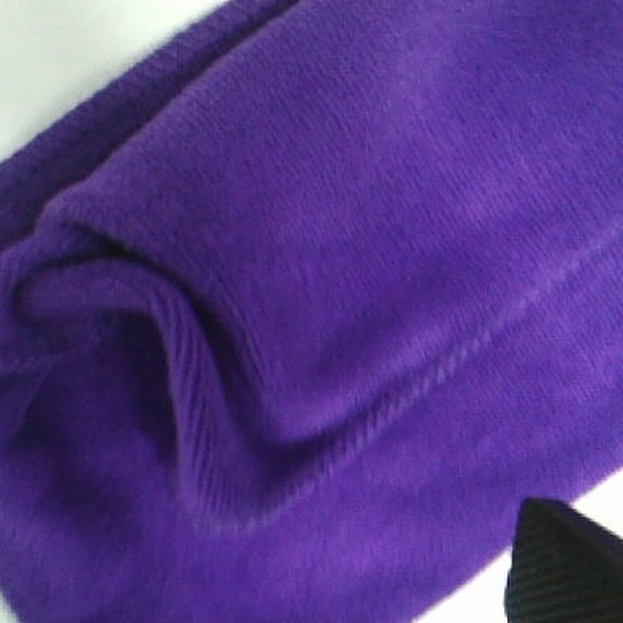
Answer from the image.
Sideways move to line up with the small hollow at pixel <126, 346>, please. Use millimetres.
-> left by 18 millimeters
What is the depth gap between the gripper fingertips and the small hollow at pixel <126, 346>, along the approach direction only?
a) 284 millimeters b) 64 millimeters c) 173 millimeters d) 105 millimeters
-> b
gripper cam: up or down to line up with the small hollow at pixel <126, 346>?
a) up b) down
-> a
